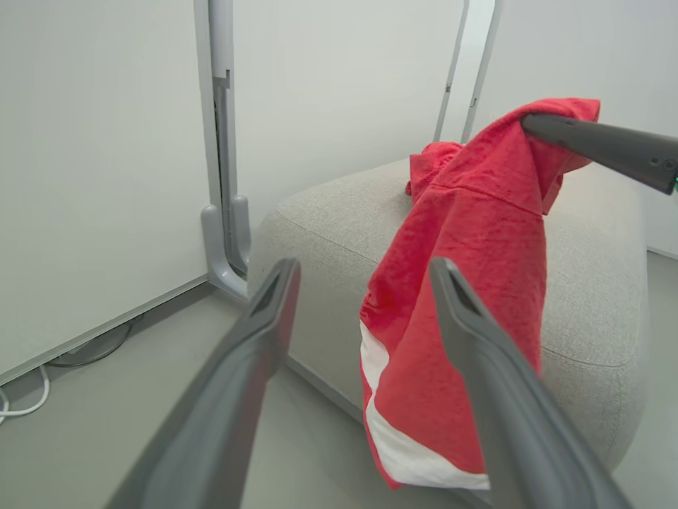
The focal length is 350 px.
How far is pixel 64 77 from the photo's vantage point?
0.48m

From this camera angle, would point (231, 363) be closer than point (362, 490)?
Yes

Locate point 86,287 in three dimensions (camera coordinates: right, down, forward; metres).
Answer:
(-0.424, 0.055, 0.617)

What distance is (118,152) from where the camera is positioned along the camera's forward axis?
0.57 meters

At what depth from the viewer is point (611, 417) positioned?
0.975 feet

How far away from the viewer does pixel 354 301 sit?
1.432 ft

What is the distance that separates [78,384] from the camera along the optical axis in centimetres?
64.7

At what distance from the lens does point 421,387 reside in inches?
8.91

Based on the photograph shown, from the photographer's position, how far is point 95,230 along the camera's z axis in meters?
0.59

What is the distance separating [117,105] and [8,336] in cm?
38.6

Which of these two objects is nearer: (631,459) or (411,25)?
(631,459)

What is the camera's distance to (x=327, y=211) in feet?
1.69

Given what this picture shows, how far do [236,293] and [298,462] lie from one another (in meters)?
0.37

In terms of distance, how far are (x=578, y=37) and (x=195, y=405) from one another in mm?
1433

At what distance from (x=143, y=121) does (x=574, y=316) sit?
67.6cm

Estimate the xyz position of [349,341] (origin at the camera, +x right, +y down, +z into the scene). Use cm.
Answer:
(1.5, 11.4, 45.8)

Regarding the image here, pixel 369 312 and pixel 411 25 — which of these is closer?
pixel 369 312

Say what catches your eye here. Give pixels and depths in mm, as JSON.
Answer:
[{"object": "hanging red shirt", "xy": [477, 234], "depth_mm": 190}, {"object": "seat", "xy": [595, 283], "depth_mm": 384}]
